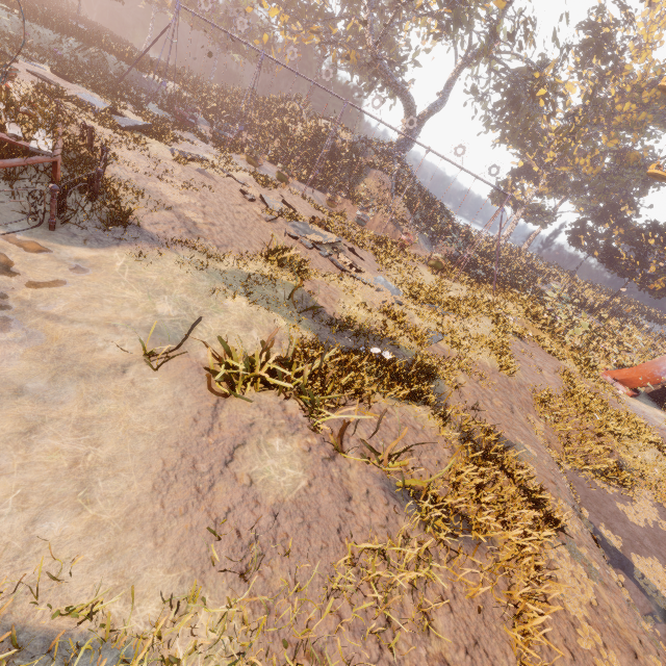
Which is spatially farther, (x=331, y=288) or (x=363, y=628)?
(x=331, y=288)

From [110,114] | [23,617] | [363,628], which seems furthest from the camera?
[110,114]

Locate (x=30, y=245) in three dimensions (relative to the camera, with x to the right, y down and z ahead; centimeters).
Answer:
(-576, -168, 635)

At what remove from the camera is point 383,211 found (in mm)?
27844

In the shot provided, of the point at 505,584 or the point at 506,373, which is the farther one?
the point at 506,373

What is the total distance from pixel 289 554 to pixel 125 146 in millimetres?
14925

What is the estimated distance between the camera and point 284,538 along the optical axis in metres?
4.06

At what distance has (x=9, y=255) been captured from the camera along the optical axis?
589cm

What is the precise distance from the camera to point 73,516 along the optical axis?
337 cm

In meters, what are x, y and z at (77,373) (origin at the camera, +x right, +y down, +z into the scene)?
(-3.54, 0.56, 4.62)

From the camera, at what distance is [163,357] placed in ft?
17.4

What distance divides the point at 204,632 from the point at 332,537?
5.67ft

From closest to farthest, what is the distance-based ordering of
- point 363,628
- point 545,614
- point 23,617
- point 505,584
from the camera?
point 23,617 < point 363,628 < point 545,614 < point 505,584

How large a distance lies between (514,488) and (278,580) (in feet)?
16.5

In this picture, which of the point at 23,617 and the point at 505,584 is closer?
the point at 23,617

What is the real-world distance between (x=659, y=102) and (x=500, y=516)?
6061 cm

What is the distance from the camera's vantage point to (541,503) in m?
6.39

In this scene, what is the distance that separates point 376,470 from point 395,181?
3064cm

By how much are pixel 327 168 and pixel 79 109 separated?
18.1 meters

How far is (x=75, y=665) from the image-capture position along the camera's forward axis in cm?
239

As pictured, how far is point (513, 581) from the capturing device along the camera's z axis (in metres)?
5.09

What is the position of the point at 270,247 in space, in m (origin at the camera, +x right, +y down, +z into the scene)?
(-2.31, -3.15, 12.22)

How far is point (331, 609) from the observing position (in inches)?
145
